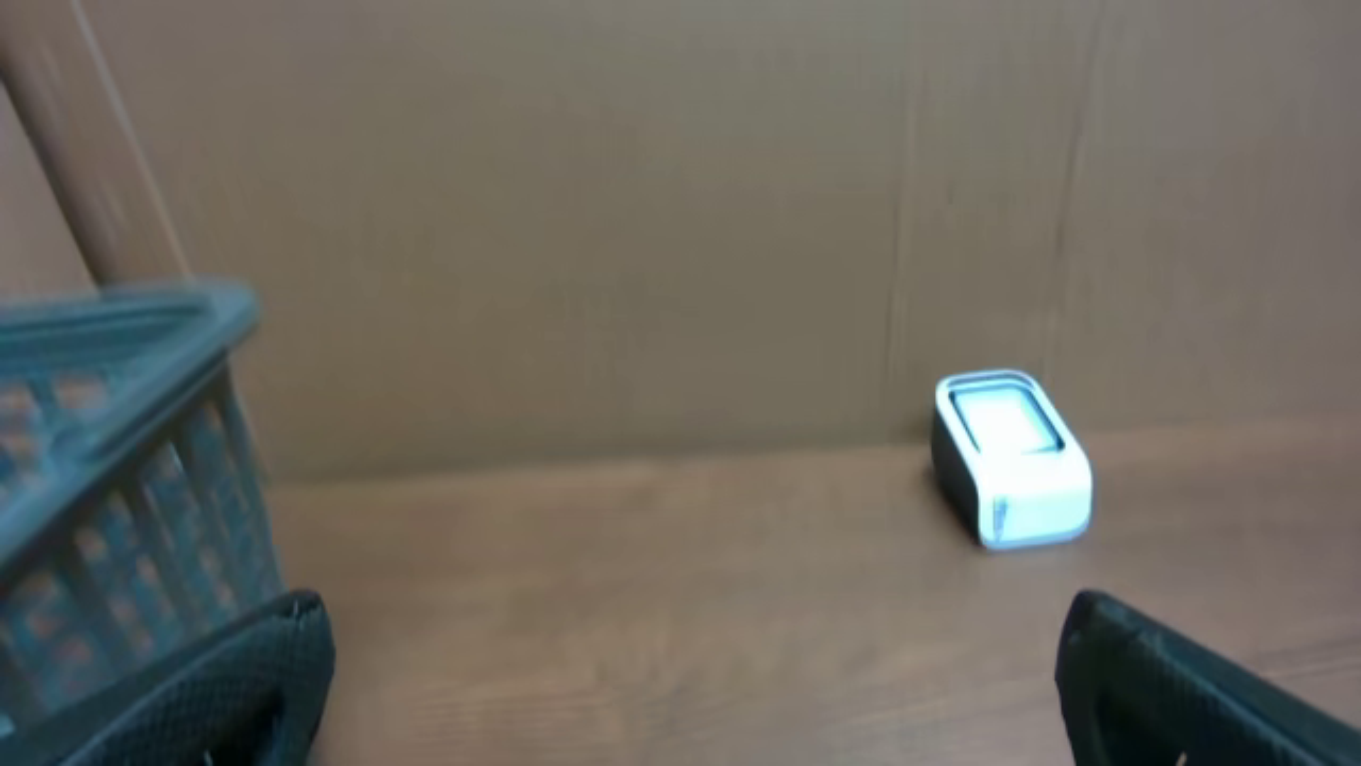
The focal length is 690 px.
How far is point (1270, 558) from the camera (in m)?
0.502
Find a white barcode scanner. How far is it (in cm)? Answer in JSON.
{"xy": [1009, 458], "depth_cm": 52.8}
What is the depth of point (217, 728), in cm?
7.5
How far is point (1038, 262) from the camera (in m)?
0.604
